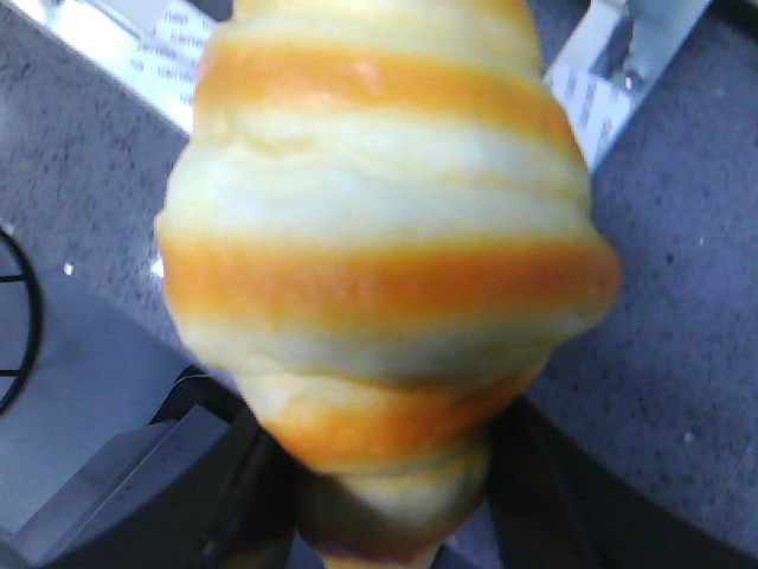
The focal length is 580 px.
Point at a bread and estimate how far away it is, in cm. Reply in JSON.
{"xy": [383, 249], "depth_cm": 7.2}
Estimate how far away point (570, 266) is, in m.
0.082
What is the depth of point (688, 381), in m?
0.234
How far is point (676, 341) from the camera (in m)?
0.235
